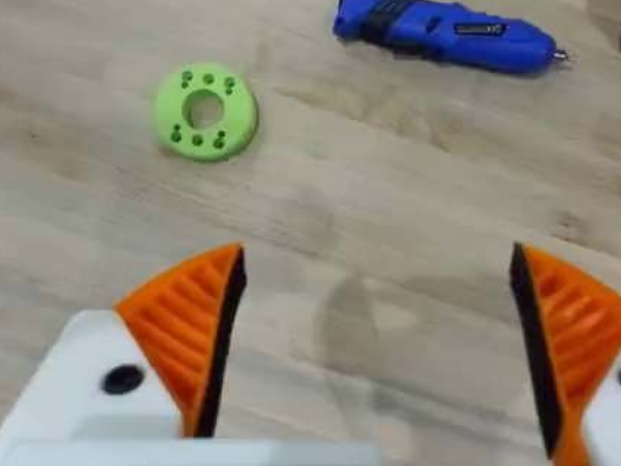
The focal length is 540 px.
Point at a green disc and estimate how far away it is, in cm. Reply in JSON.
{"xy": [211, 142], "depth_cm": 48.0}
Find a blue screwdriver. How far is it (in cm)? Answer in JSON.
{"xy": [429, 30], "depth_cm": 48.2}
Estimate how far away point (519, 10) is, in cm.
53.2
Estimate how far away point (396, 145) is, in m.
0.512
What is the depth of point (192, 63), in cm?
50.8
